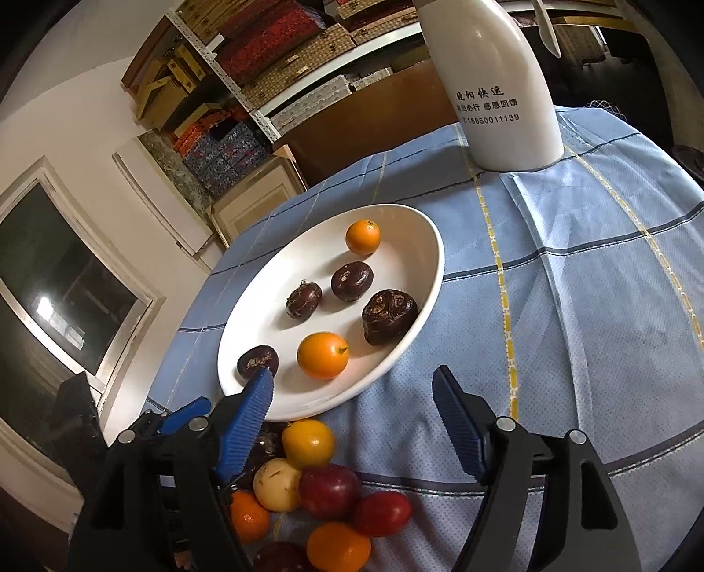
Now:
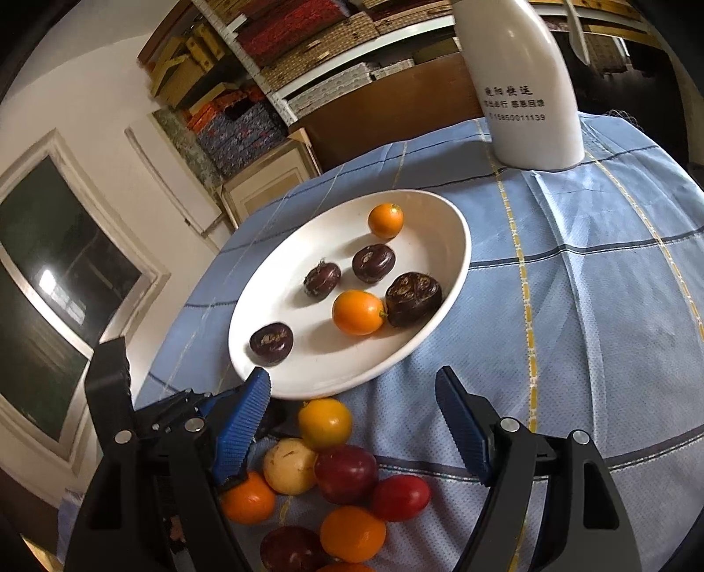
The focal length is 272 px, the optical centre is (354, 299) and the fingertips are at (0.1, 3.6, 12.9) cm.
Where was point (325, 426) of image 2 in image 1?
[308, 446]
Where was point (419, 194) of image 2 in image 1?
[393, 208]
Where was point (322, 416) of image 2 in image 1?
[305, 436]
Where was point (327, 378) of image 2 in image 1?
[309, 399]
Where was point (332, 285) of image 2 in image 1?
[314, 306]
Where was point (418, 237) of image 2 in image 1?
[395, 251]
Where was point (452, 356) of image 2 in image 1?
[430, 371]
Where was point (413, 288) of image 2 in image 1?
[387, 307]
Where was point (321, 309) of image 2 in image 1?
[303, 331]
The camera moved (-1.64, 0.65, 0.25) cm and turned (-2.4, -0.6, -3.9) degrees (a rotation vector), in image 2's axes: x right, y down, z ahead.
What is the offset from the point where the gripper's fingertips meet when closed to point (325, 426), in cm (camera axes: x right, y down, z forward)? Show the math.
In image 1: (308, 446)
Lens distortion: too large to triangulate
Depth ≈ 15.3 cm
Right of the camera ≈ -1.8 cm
Down from the camera ≈ 7.8 cm
From the fingertips = (right, down, depth) - fingertips = (-1.8, 7.8, 15.3) - (0.1, 3.6, 12.9) = (-1.9, 4.2, 2.4) cm
Between the fingers? no
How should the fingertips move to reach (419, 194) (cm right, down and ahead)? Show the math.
In image 1: (393, 208)
Lens distortion: too large to triangulate
Depth ≈ 26.6 cm
Right of the camera ≈ 6.8 cm
Down from the camera ≈ -11.1 cm
From the fingertips = (right, down, depth) - fingertips = (6.8, -11.1, 26.6) - (0.1, 3.6, 12.9) = (6.7, -14.7, 13.7) cm
Between the fingers? no
